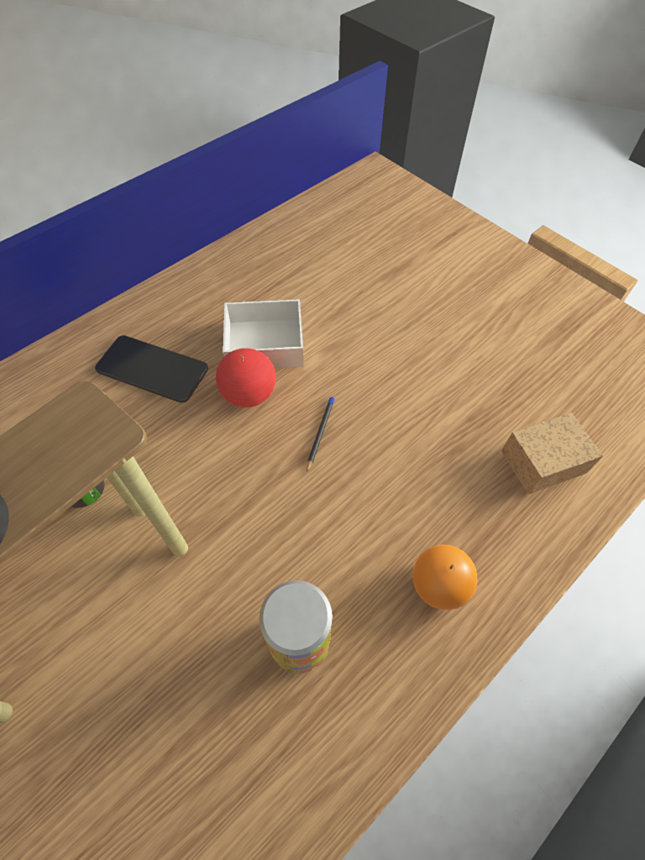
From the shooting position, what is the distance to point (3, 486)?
42.2cm

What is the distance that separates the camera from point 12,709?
0.552 metres

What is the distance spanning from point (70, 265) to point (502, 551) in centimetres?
69.9

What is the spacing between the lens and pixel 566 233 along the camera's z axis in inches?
84.37

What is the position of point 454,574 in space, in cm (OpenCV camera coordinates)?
(13.8, 15.2, 56.4)

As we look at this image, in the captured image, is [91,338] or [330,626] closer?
[330,626]

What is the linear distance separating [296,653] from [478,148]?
101.12 inches

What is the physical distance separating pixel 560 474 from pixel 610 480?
87mm

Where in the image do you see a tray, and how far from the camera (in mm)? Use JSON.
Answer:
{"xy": [265, 330], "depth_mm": 818}

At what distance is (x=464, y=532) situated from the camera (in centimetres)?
65.4

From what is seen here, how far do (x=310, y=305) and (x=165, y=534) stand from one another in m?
0.438

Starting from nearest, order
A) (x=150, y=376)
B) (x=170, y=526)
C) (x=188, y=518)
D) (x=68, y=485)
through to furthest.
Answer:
(x=68, y=485)
(x=170, y=526)
(x=188, y=518)
(x=150, y=376)

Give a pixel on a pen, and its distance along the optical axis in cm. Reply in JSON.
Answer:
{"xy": [320, 432], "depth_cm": 71.9}

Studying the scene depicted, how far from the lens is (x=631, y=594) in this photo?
1.402m

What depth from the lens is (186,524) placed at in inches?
25.91

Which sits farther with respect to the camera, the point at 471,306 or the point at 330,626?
the point at 471,306

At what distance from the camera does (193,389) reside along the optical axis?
75.6 cm

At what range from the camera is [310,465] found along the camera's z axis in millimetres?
696

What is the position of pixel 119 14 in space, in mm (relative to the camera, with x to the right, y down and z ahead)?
(-1172, -2400, 3114)
